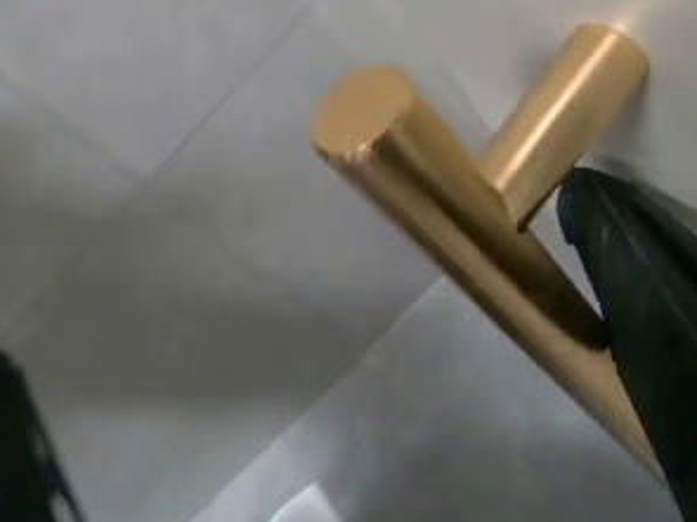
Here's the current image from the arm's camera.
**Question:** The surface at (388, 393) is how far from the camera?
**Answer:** About 87.1 centimeters

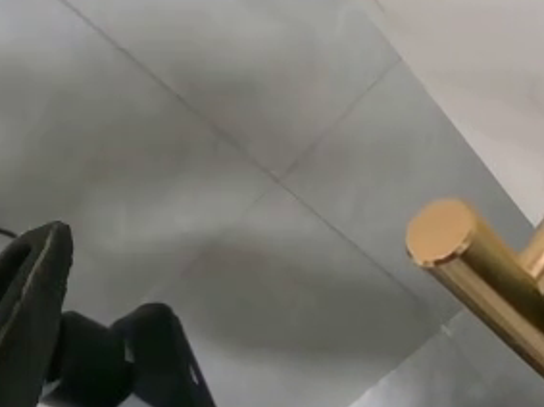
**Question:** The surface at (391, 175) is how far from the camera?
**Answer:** About 71.0 centimeters

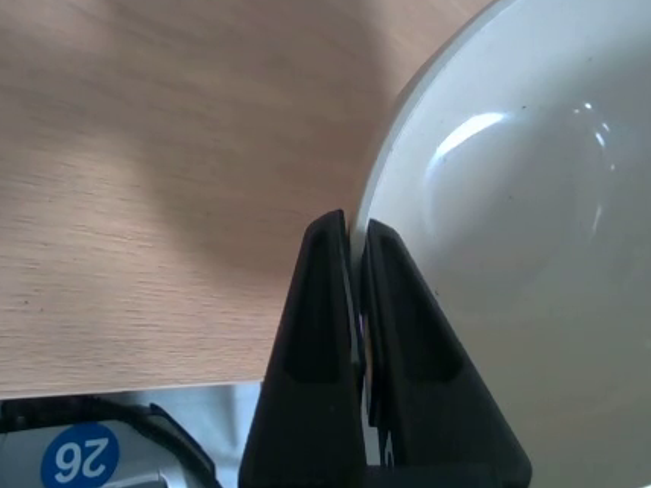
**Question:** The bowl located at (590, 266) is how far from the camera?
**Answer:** About 16.9 centimeters

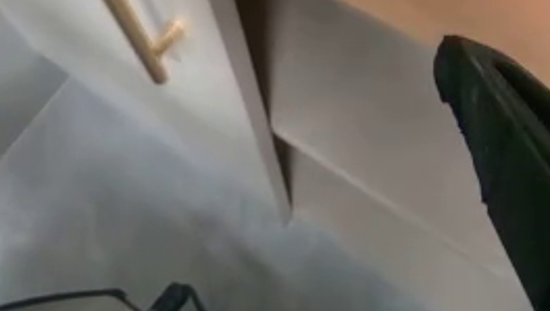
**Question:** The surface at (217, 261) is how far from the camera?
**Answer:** About 94.3 centimeters

